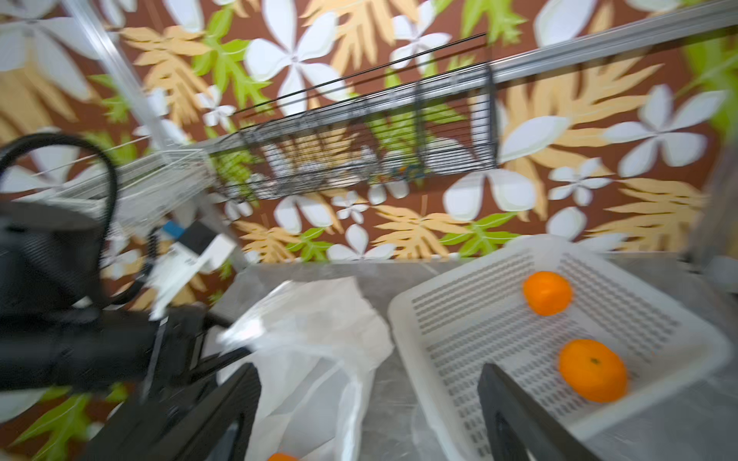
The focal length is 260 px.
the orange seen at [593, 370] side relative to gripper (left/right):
Right.
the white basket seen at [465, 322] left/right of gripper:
Right.
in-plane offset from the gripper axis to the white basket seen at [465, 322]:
177mm to the right, 266mm down.
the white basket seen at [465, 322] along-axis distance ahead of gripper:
294mm.
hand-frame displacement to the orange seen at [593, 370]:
303mm to the right, 226mm down, 173mm forward.
